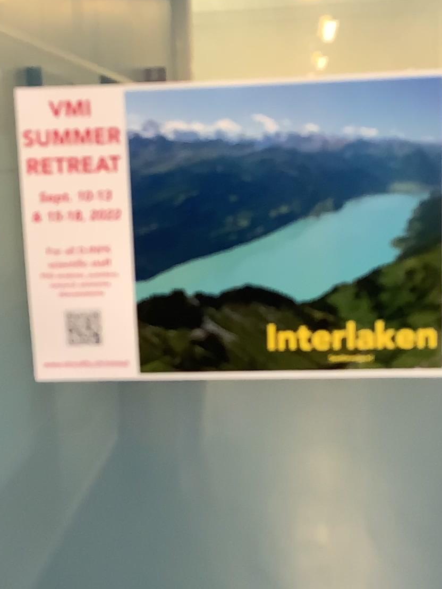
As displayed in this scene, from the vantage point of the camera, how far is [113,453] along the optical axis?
14.9 ft

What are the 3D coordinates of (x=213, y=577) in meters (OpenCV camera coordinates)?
(-0.03, 1.08, 3.27)

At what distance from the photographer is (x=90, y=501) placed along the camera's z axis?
398cm

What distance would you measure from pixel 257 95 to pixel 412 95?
0.15 meters

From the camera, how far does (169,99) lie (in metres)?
0.81

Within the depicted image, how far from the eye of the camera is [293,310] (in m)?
0.83

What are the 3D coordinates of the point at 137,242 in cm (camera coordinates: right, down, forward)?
(-8, -5, 84)

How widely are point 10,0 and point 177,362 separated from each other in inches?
103

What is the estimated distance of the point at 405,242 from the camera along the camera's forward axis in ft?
2.66

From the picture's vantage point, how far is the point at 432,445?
452 cm

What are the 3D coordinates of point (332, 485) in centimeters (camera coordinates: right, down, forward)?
(54, 91, 408)

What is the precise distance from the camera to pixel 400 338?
820mm

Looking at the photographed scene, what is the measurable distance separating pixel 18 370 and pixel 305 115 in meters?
2.45

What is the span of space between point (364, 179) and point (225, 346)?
0.21m

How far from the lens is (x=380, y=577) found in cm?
323

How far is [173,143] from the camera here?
817 mm

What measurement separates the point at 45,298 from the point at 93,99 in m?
0.21
